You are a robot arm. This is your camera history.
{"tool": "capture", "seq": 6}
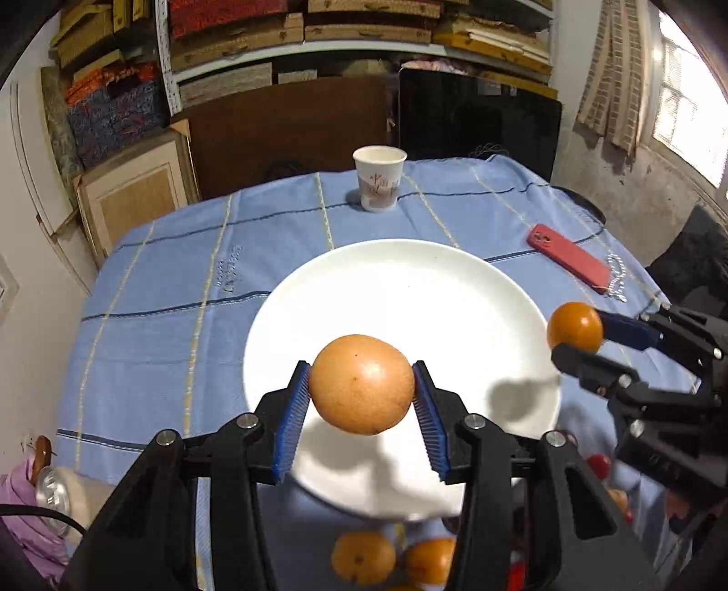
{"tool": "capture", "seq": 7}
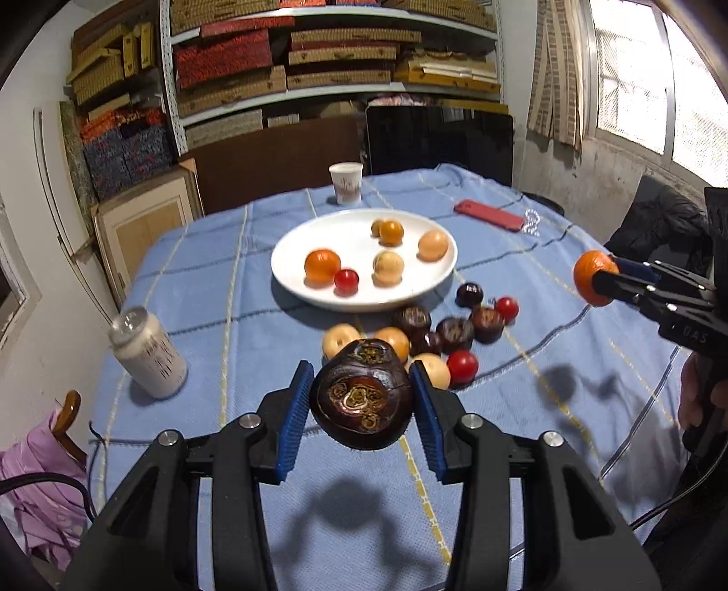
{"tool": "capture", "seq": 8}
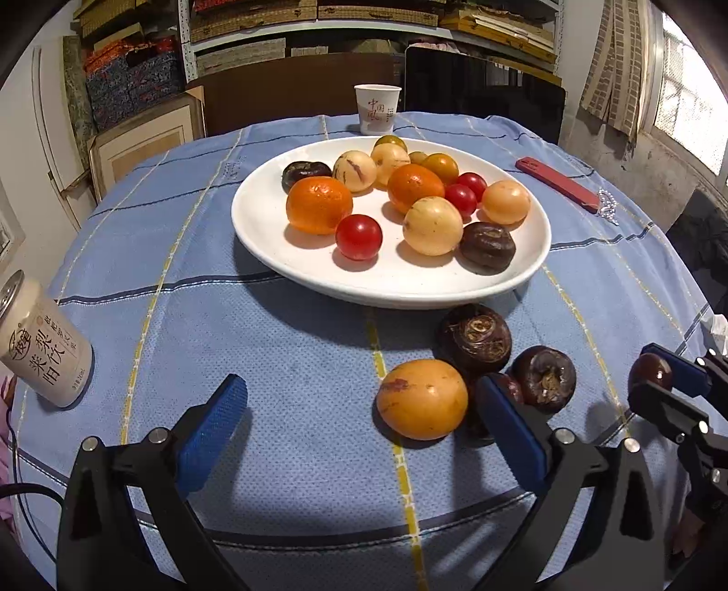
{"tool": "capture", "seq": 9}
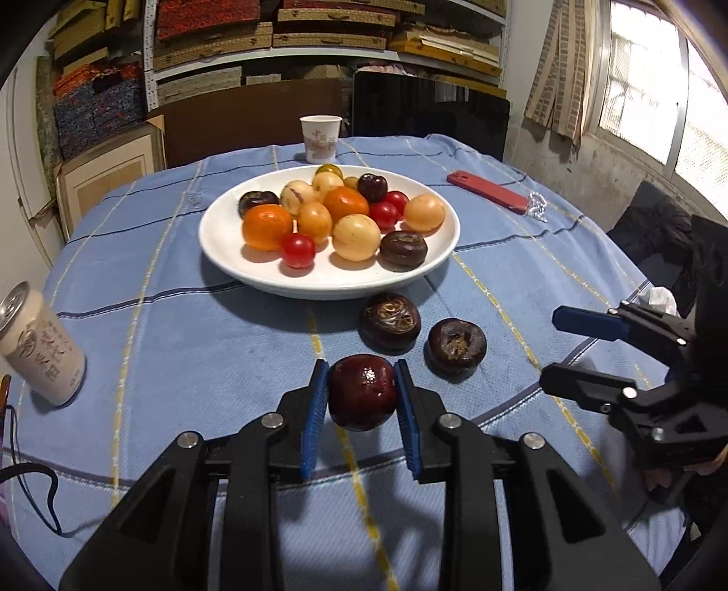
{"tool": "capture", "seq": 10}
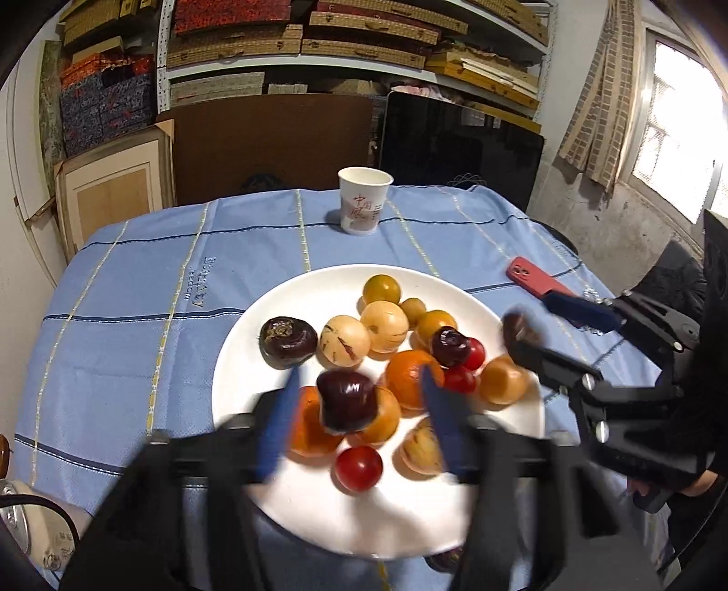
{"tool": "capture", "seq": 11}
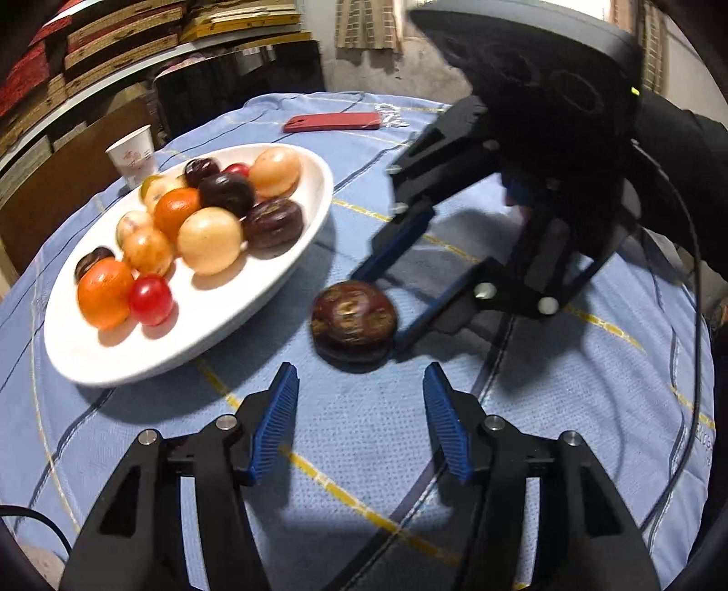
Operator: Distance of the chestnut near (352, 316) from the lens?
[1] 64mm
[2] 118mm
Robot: 2
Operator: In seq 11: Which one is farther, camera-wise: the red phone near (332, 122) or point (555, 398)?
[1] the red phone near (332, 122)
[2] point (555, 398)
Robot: 1
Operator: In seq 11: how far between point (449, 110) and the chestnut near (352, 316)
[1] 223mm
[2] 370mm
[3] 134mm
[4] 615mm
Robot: 3
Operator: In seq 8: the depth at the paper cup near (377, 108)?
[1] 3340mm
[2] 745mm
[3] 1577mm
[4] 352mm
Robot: 4
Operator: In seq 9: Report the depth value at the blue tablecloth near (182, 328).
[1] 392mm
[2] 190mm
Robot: 2
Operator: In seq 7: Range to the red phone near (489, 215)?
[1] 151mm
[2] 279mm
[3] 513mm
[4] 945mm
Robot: 3
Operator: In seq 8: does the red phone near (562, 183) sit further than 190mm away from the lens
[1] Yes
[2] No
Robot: 1
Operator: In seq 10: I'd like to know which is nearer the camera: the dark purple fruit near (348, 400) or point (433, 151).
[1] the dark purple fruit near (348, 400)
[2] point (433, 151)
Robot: 1
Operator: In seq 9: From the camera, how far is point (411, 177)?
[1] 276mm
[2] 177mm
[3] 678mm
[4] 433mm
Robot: 4
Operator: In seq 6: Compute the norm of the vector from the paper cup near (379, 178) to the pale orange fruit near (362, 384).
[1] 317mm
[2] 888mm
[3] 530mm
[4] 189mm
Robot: 1
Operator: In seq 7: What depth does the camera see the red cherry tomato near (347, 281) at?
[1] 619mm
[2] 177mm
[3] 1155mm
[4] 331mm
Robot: 4
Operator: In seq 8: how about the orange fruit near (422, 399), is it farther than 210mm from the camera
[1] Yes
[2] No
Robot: 2
